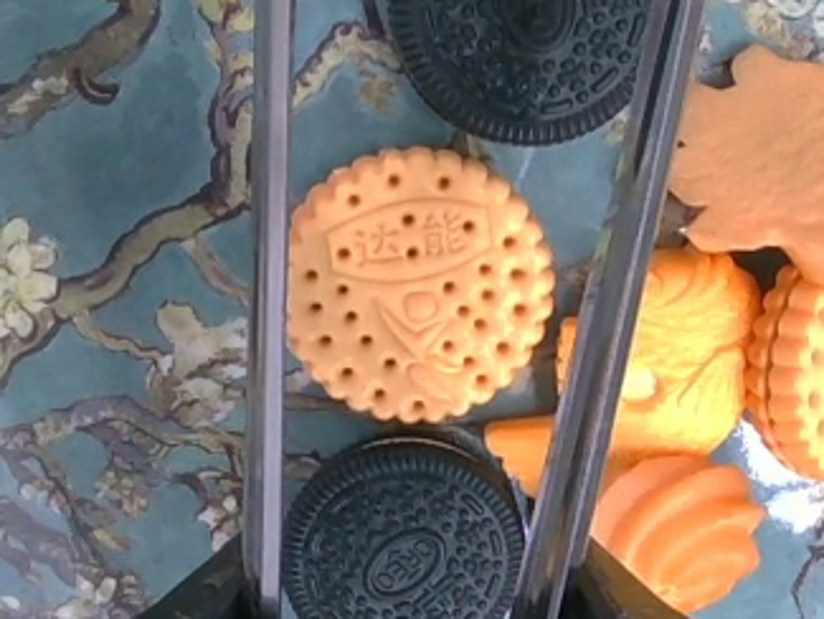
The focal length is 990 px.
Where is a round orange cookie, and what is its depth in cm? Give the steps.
Pixel: (422, 270)
Edge pixels: (420, 148), (420, 419)
Apparent size = 419 - 148 = 271 px
Physical size: about 4.7 cm
Depth = focal length * physical size / apparent size = 990 * 4.7 / 271 = 17.2 cm
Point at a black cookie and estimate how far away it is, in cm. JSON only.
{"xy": [404, 531], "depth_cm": 18.4}
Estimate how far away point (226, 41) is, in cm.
16.9
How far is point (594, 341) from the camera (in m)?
0.119
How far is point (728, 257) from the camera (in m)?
0.169
